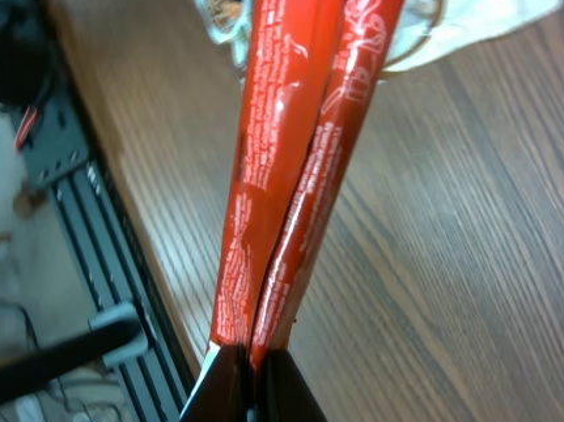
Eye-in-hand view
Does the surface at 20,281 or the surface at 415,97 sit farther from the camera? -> The surface at 20,281, I'd say.
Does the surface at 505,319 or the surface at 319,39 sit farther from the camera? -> The surface at 505,319, I'd say.
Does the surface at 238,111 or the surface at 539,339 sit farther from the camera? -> The surface at 238,111, I'd say.
